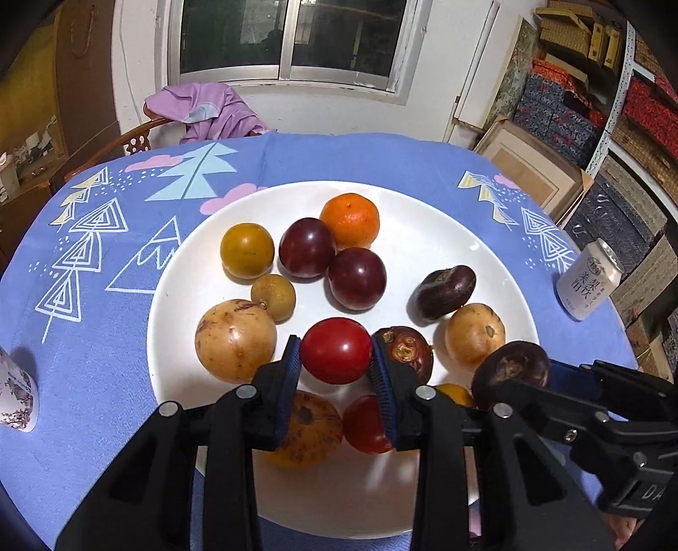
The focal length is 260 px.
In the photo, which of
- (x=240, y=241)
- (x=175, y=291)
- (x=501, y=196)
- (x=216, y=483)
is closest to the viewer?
(x=216, y=483)

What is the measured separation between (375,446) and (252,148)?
36.0 centimetres

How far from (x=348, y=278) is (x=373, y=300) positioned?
23mm

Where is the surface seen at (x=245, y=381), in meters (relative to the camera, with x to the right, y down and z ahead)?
(-0.044, 0.051, 0.117)

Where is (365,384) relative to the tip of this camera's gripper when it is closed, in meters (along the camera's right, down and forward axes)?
(0.018, 0.027, 0.014)

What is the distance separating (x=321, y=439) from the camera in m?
0.094

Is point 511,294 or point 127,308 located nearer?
point 127,308

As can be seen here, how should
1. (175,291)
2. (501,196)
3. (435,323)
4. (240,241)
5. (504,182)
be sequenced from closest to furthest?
(175,291) → (240,241) → (435,323) → (501,196) → (504,182)

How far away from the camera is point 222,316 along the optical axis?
0.116m

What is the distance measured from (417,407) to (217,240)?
163 mm

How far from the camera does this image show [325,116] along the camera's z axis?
3.429ft

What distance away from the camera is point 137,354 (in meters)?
0.133

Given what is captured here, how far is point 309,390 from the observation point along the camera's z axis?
13.7 centimetres

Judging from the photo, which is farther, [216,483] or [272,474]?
[272,474]

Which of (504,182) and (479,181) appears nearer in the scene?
(479,181)

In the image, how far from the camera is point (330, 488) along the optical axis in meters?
0.095

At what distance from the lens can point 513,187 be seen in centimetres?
40.4

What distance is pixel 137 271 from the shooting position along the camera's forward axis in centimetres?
17.2

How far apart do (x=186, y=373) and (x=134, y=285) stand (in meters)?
0.107

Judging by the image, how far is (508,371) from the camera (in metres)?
0.098

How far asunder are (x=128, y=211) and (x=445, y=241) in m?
0.332

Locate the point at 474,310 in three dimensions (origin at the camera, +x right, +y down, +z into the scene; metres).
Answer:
(0.087, 0.019, 0.145)

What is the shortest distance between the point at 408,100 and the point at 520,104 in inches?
27.86

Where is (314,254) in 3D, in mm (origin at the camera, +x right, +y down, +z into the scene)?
(-13, -16, 165)

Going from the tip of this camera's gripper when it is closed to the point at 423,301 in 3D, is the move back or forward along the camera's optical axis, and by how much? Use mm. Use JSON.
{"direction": "forward", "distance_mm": 32}

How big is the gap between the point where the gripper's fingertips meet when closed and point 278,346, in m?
0.041

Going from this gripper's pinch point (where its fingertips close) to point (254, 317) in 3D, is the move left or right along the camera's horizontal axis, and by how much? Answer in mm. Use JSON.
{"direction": "left", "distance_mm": 39}
